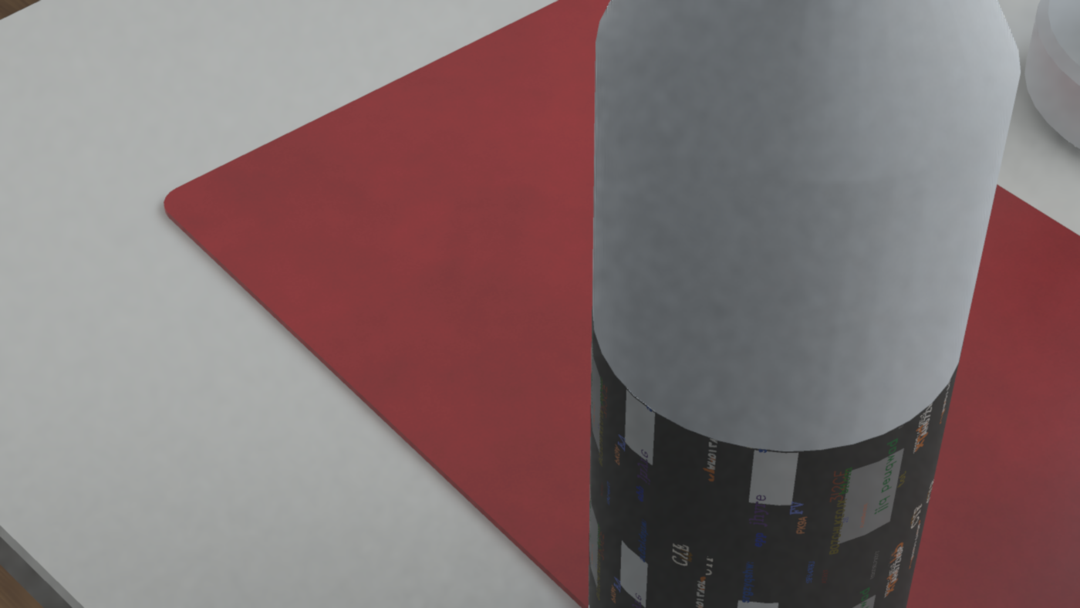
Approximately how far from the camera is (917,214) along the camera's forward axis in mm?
355

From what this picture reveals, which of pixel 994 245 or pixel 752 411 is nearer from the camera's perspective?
pixel 752 411

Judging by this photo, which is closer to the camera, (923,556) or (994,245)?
(923,556)

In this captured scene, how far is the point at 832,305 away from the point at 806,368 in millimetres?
19

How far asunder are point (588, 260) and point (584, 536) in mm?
132

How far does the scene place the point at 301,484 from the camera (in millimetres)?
599

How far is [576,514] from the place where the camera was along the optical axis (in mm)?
585

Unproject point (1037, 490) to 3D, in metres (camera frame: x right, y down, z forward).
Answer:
(0.164, 0.061, 0.590)

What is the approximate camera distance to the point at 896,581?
0.454 meters

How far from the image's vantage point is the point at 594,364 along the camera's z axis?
17.01 inches

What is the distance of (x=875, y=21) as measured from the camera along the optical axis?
1.104ft

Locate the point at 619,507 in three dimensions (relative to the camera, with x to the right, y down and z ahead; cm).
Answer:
(2.0, 5.0, 44.3)

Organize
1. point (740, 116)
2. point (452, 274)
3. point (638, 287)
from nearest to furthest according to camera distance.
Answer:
1. point (740, 116)
2. point (638, 287)
3. point (452, 274)

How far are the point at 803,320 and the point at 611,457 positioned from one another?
0.273 feet

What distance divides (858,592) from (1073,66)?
0.337 meters

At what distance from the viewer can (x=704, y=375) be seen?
388mm

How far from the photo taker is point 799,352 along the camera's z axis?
376mm

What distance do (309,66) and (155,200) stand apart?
0.102 m

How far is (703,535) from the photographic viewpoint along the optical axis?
0.424m

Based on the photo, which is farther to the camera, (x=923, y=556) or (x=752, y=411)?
(x=923, y=556)

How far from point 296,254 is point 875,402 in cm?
33.2

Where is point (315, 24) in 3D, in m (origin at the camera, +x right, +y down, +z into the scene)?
(-0.099, -0.123, 0.790)

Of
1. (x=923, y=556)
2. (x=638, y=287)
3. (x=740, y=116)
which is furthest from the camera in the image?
(x=923, y=556)
